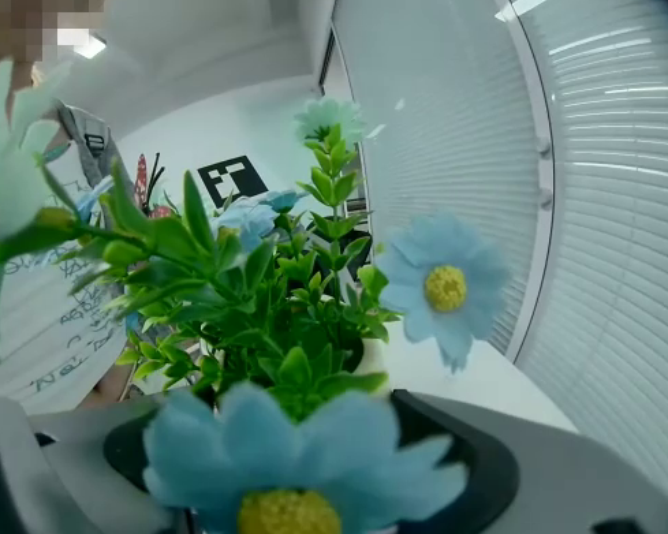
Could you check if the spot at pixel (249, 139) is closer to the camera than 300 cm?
Yes

